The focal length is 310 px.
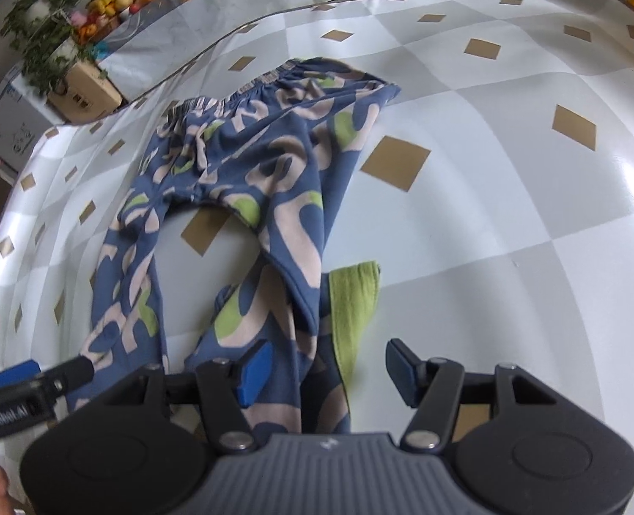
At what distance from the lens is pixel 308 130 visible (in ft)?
0.89

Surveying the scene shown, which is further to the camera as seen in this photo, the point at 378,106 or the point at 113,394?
the point at 378,106

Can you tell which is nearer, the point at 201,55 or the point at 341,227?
the point at 341,227

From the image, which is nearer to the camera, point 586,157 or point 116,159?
point 586,157

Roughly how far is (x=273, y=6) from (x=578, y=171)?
146.3cm

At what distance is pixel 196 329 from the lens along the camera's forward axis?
0.747 ft

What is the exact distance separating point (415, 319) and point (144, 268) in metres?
0.24

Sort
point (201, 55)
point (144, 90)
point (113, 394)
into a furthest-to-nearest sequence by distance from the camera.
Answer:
point (144, 90) > point (201, 55) > point (113, 394)

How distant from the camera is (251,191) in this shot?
0.25 meters

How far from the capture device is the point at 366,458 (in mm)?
49

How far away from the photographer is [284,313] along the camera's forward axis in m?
0.18

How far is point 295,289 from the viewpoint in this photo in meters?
0.17

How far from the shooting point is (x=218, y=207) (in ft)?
0.90

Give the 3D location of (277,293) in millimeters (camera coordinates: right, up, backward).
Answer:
(-24, -22, -192)

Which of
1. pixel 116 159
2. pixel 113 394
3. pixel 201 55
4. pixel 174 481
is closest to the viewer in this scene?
pixel 174 481

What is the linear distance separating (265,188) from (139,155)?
15.81 inches

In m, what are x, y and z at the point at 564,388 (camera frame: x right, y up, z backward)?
(0.139, -0.073, -0.125)

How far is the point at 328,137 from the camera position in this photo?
0.25 meters

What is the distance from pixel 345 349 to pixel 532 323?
111mm

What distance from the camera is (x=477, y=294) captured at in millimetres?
169

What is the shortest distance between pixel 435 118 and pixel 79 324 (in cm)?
44.1

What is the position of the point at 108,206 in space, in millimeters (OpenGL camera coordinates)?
(-353, 90, -443)
